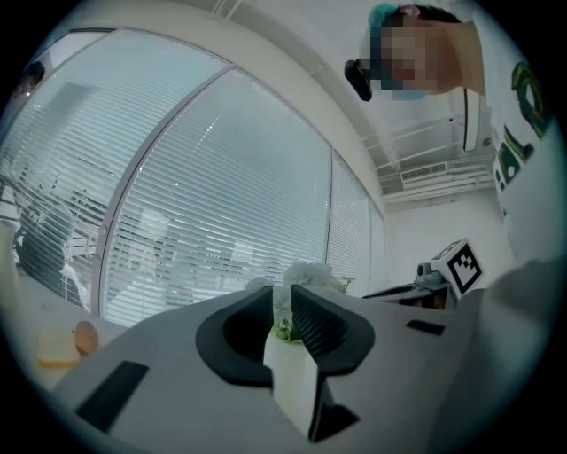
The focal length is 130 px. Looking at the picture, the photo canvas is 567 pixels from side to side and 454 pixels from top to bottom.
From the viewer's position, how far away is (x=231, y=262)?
516mm

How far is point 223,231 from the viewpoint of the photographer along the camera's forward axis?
1.682ft

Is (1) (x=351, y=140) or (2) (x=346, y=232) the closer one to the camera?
(2) (x=346, y=232)

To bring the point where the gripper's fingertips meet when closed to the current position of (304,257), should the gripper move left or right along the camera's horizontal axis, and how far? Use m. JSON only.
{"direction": "right", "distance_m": 0.119}

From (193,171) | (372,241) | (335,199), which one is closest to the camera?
(193,171)

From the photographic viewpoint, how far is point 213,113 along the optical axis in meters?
0.512

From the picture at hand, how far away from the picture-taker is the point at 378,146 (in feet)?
7.179

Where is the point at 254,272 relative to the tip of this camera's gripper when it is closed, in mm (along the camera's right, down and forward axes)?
(-136, 164, 463)

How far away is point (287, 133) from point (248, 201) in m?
0.618

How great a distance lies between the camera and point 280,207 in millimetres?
715

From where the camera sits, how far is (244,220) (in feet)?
1.885

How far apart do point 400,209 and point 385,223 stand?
1.756 feet

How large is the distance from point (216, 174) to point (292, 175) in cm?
46.3

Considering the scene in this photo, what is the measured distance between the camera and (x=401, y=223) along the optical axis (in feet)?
8.186

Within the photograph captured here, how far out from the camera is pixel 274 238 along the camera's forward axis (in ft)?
2.182

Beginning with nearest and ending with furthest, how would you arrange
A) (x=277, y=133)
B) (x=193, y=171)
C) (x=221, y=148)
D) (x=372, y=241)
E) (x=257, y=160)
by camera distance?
(x=193, y=171) → (x=221, y=148) → (x=257, y=160) → (x=277, y=133) → (x=372, y=241)

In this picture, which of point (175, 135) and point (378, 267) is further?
point (378, 267)

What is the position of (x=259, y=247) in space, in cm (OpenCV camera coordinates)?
(-11.1, 10.9, 60.4)

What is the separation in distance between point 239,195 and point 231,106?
0.537m

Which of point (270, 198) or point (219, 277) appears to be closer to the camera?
point (219, 277)

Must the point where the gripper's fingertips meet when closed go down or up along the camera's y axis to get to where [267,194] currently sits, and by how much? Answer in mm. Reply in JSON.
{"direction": "up", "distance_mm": 206}

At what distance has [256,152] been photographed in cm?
65.8

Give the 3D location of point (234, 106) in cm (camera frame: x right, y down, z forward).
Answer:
(-27.7, -66.7, 58.7)

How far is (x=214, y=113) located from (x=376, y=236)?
2.476 meters

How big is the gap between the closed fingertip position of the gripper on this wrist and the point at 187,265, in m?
0.471

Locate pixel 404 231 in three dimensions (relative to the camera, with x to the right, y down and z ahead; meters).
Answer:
(2.728, 0.171, 2.397)

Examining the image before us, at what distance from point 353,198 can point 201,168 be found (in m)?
1.465
